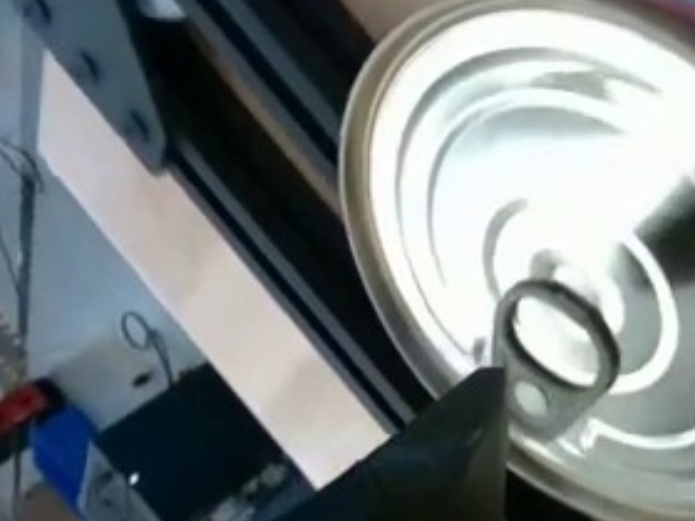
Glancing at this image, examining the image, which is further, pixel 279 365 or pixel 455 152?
pixel 279 365

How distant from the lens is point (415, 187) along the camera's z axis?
127 millimetres

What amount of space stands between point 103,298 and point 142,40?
3600mm

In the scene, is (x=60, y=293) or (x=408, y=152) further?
(x=60, y=293)

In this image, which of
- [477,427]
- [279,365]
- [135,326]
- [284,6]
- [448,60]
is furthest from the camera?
[135,326]

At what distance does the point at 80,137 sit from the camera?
0.33m

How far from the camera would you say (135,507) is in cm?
207.6

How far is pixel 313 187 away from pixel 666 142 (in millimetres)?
132

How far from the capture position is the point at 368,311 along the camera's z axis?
21.3 centimetres

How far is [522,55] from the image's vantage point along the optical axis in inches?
4.00

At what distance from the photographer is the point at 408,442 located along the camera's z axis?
0.08 metres

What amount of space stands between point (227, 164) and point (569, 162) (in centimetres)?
13.4

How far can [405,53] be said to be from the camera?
0.379 feet

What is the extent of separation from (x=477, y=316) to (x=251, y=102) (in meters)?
0.11

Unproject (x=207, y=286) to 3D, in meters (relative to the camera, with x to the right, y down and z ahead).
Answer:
(-0.050, 0.010, 0.316)

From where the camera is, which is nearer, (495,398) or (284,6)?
(495,398)

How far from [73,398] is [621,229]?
5020mm

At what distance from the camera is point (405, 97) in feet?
0.40

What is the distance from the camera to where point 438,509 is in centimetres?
6.6

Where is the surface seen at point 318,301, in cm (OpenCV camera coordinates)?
(-0.6, 1.0, 21.0)

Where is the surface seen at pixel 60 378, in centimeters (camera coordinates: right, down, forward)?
(-151.1, 64.5, 479.7)

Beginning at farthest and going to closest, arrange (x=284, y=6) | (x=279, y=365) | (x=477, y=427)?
(x=279, y=365) → (x=284, y=6) → (x=477, y=427)

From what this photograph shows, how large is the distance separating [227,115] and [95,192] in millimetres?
141
